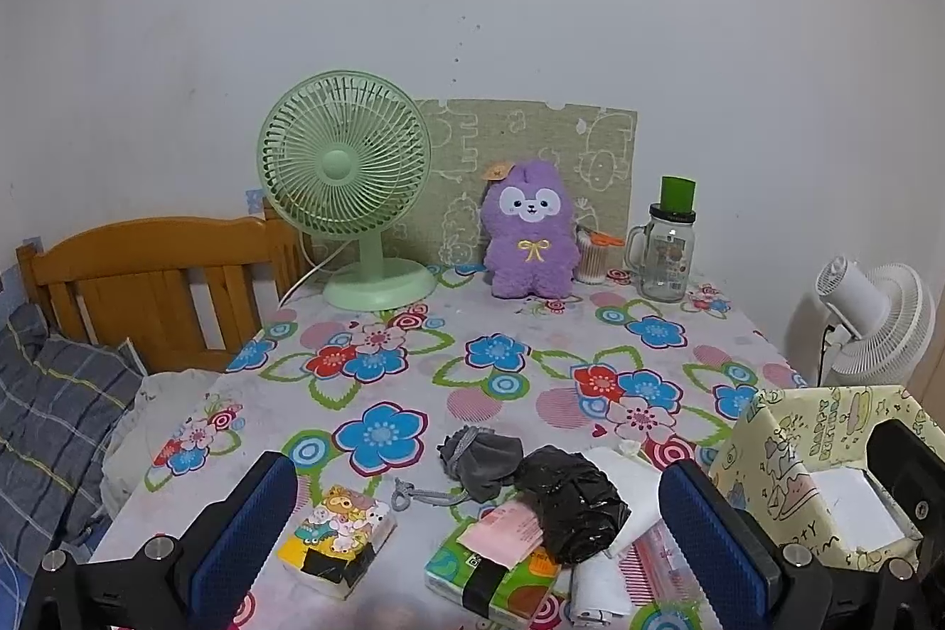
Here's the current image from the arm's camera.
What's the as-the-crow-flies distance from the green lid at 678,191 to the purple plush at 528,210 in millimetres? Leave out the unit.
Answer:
224
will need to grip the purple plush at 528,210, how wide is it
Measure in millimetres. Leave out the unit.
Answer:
128
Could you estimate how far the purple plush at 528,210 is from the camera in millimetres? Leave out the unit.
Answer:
619
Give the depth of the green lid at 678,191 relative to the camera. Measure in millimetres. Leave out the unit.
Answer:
560
